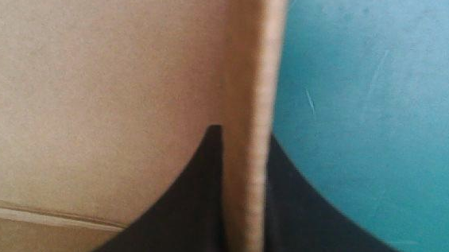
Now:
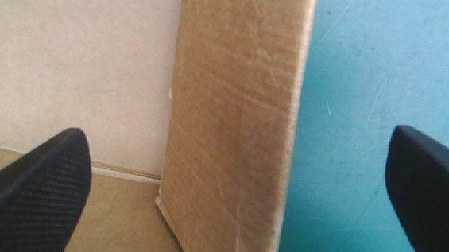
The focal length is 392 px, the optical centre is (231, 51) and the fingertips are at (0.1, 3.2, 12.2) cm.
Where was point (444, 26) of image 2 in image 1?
out of view
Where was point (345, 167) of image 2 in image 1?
[336, 172]
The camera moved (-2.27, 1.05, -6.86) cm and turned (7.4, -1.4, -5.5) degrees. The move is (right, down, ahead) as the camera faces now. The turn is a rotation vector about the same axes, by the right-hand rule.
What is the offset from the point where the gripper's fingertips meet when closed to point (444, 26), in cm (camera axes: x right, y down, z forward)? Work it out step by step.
In image 1: out of view, so can't triangulate
Depth ≈ 21.7 cm
Right of the camera = (x − centre x) × depth / focal length = (444 − 231) × 21.7 / 392 = 11.8 cm
Down from the camera = (y − centre y) × depth / focal length = (26 − 51) × 21.7 / 392 = -1.4 cm
Offset = (right, down, depth) − fingertips = (11.8, -1.4, 21.7) − (0.1, 3.2, 12.2) = (11.7, -4.6, 9.5) cm
Between the fingers? no
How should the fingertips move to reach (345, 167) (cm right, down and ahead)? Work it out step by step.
In image 1: (336, 172)
Lens distortion: small
Corrected for the turn = (336, 172) rotated by (-7.4, 1.4, 5.5) degrees = (337, 242)
Parallax in y = 242 − 167 = 75 px
Pixels from centre = 242 − 51 = 191 px
Depth = (focal length × move down − pixels from centre × move ahead) / parallax = (392 × 1.05 − 191 × (-6.86)) / 75 = (411.6 − (-1310.26)) / 75 = 1721.86 / 75 = 23.0 cm
Right of the camera = (x − centre x) × depth / focal length = (345 − 231) × 23.0 / 392 = 6.7 cm
Down from the camera = (y − centre y) × depth / focal length = (167 − 51) × 23.0 / 392 = 6.8 cm
Offset = (right, down, depth) − fingertips = (6.7, 6.8, 23.0) − (0.1, 3.2, 12.2) = (6.6, 3.6, 10.8) cm
Between the fingers? no
